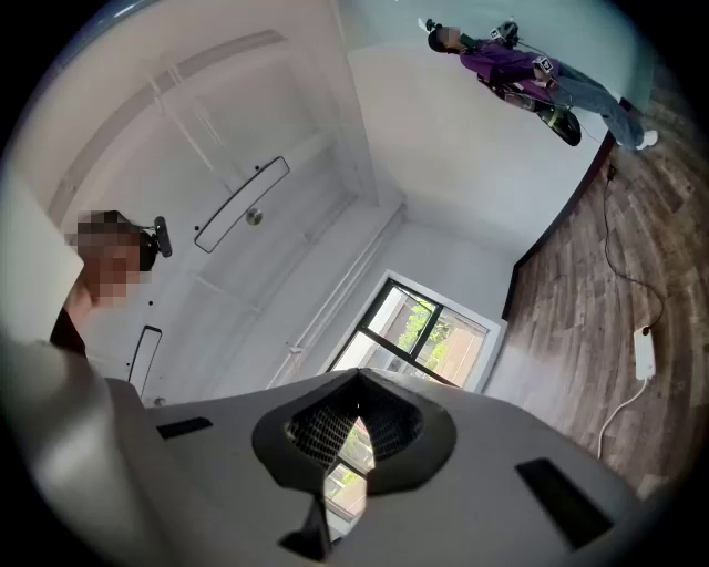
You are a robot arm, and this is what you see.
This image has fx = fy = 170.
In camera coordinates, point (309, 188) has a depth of 7.6 ft.
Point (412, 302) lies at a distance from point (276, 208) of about 7.9 ft.
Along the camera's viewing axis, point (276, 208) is 6.7 ft out.
